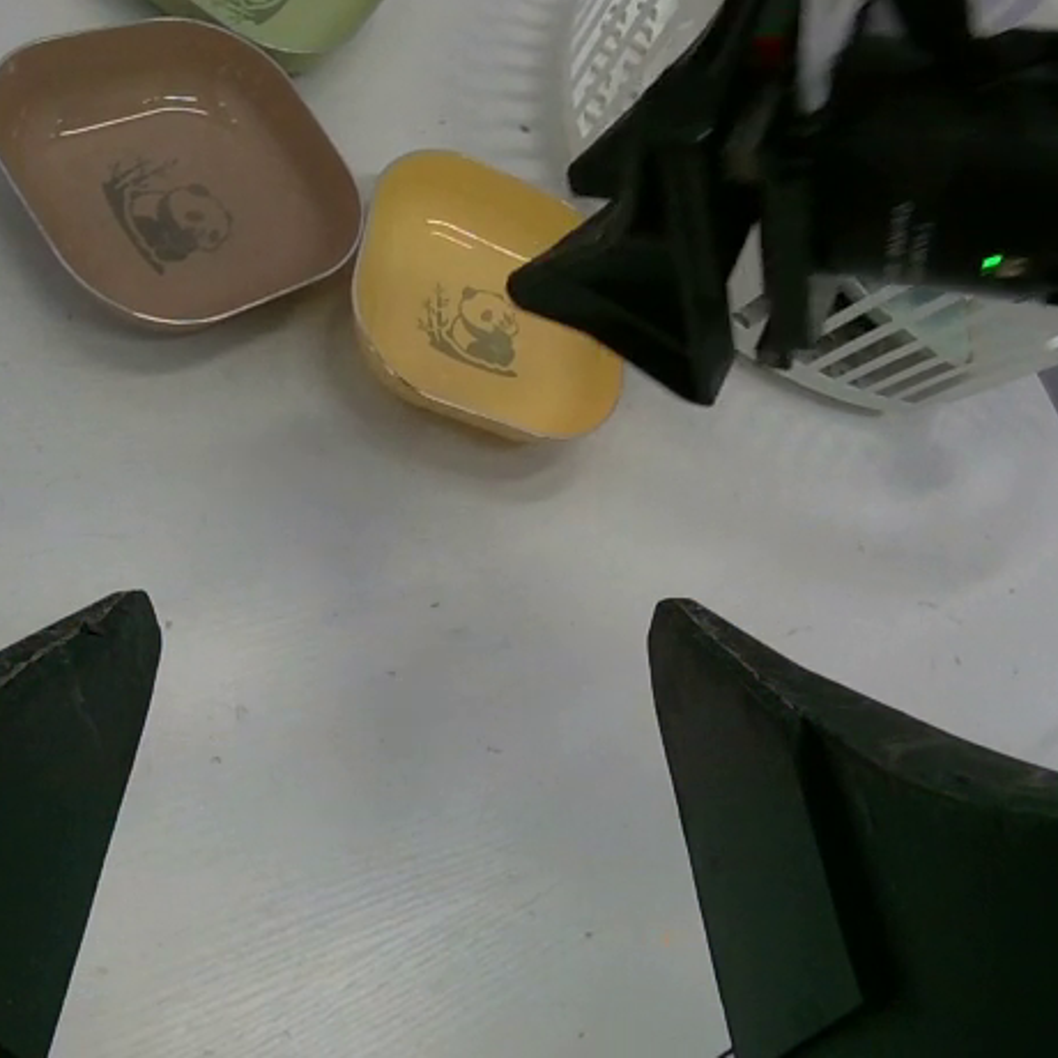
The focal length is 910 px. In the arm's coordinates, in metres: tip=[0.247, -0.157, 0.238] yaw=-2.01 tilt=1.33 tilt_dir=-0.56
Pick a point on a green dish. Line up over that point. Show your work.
Green dish: at (297, 5)
Spot straight below the gripper: (162, 778)
Offset right in the image ~ 0.018 m
Offset up in the image ~ 0.401 m
Image right, in the arm's axes = (cos(yaw), sin(yaw)) = (cos(-2.01), sin(-2.01)) = (-0.425, -0.905)
Image up, in the arm's axes = (-sin(yaw), cos(yaw)) = (0.905, -0.425)
Move = offset right * image right + offset up * image up = 0.018 * (-0.425, -0.905) + 0.401 * (0.905, -0.425) = (0.355, -0.187) m
New position = tip + move = (0.247, -0.157) + (0.355, -0.187) = (0.602, -0.344) m
Distance to move = sqrt(0.355**2 + (-0.187)**2) = 0.401 m
Lined up before the move (within 0.02 m)? 0.401 >= 0.02, so no
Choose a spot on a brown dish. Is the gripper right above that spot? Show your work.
Brown dish: at (169, 162)
Spot straight below the gripper: (162, 778)
Offset right in the image ~ -0.033 m
Offset up in the image ~ 0.272 m
Image right, in the arm's axes = (cos(yaw), sin(yaw)) = (cos(-2.01), sin(-2.01)) = (-0.425, -0.905)
Image up, in the arm's axes = (-sin(yaw), cos(yaw)) = (0.905, -0.425)
Move = offset right * image right + offset up * image up = -0.033 * (-0.425, -0.905) + 0.272 * (0.905, -0.425) = (0.260, -0.086) m
New position = tip + move = (0.247, -0.157) + (0.260, -0.086) = (0.507, -0.243) m
Distance to move = sqrt(0.260**2 + (-0.086)**2) = 0.274 m
Lined up (within 0.02 m)? 0.274 >= 0.02, so no
